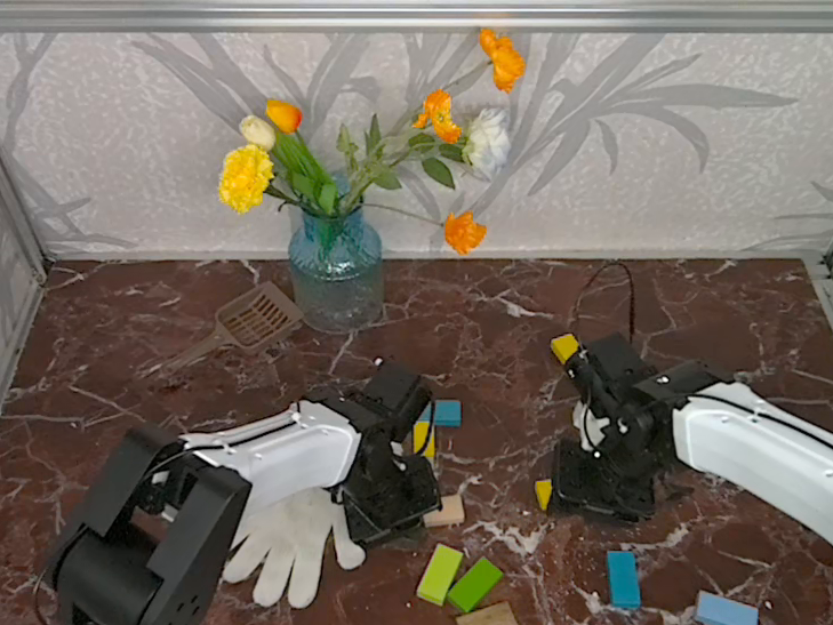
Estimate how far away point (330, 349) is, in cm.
113.6
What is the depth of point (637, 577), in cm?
92.3
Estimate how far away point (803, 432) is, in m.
0.579
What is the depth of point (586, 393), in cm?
78.0
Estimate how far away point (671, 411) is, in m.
0.656
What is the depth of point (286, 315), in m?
1.151
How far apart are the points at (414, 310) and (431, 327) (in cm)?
4.1
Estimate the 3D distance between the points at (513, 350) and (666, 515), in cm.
29.0
